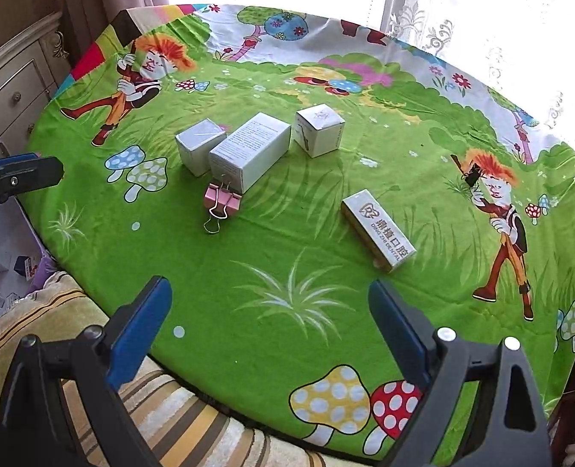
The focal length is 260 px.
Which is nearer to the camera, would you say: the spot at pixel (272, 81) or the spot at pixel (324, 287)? The spot at pixel (324, 287)
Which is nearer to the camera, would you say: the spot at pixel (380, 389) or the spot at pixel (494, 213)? The spot at pixel (380, 389)
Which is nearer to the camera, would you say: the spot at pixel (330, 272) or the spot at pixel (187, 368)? The spot at pixel (187, 368)
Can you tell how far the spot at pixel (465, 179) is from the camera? 29.3 cm
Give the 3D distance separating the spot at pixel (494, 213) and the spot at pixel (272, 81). 38.8 cm
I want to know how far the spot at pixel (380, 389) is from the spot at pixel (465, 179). 28.2 cm
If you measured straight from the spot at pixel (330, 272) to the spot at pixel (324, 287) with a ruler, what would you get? 1.5 cm
